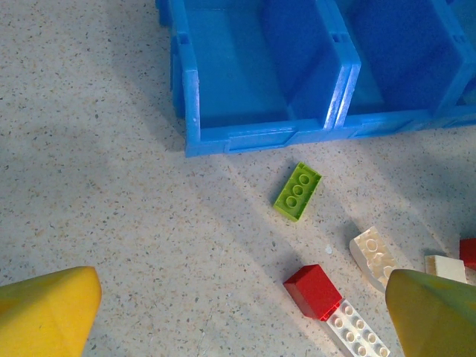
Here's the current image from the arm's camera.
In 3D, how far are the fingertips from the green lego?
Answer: 23.5 cm
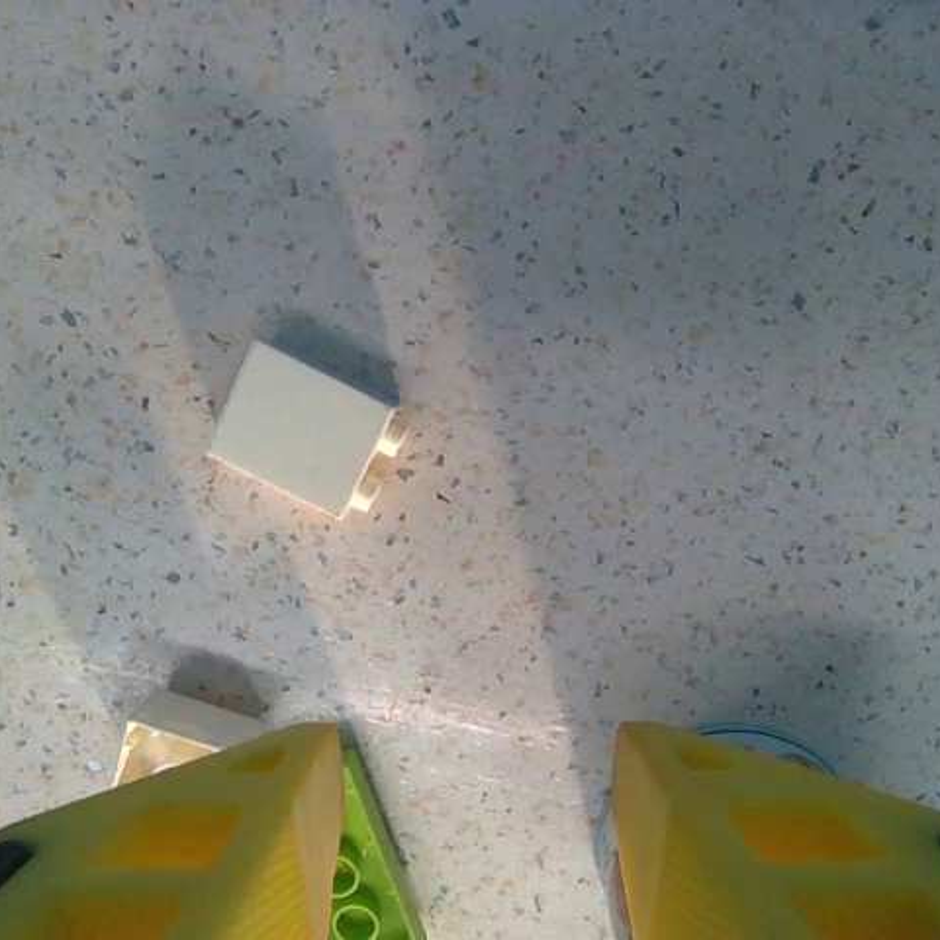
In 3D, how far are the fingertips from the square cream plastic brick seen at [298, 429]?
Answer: 11.4 cm
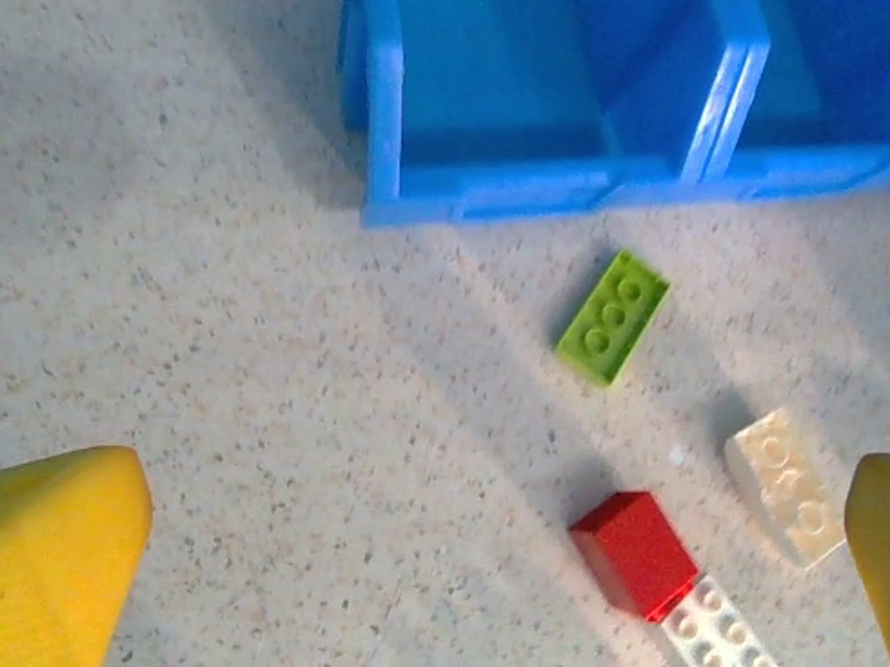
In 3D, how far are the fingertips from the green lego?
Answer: 25.7 cm
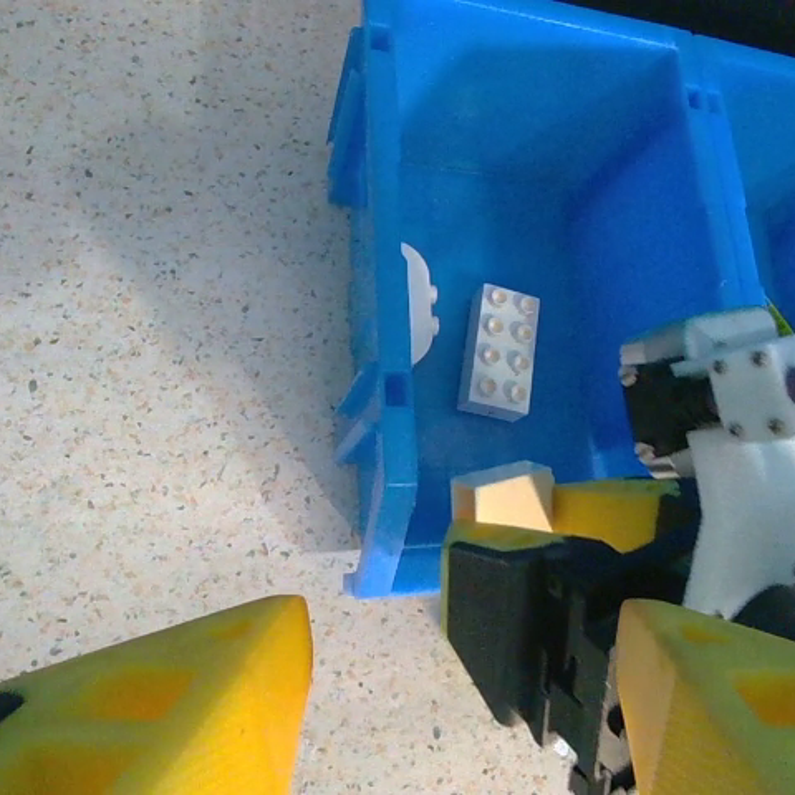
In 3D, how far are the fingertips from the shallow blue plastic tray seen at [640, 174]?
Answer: 27.8 cm
